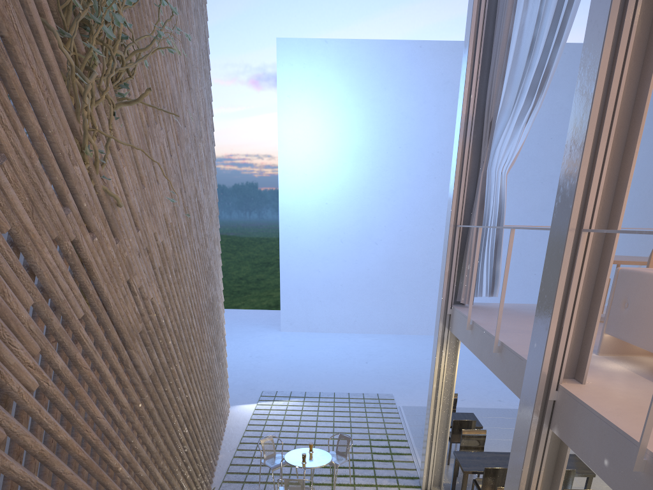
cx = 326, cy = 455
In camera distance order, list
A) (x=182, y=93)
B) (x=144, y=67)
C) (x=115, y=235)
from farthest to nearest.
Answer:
(x=182, y=93), (x=144, y=67), (x=115, y=235)

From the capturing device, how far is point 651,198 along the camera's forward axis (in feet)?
14.3

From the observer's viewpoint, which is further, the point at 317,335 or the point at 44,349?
the point at 317,335

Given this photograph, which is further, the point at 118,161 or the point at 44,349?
the point at 118,161

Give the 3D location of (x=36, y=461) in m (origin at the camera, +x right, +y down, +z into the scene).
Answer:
(-0.70, 0.01, 1.26)

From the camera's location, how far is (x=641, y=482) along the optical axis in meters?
1.31

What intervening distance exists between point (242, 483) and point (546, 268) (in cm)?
285

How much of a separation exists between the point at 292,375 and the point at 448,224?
392 cm

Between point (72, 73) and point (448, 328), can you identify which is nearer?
point (72, 73)

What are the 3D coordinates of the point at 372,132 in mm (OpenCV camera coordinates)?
(744, -5209, 8448)

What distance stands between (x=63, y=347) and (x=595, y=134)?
1.59 m

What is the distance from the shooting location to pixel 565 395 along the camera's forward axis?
1.75 m

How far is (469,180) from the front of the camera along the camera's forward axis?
10.7 feet

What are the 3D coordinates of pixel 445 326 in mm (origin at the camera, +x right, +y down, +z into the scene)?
(806, -879, 3555)

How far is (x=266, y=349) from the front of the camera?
27.5 ft

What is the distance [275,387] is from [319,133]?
481cm

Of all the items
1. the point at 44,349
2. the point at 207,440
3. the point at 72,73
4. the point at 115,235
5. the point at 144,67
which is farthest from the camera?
the point at 207,440

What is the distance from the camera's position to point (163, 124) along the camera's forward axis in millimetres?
2558

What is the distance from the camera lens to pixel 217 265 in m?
4.77

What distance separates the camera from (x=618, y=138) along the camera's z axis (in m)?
1.56

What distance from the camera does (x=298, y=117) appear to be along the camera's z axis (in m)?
8.39

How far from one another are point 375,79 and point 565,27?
20.7ft

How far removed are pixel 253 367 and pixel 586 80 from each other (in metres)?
6.15
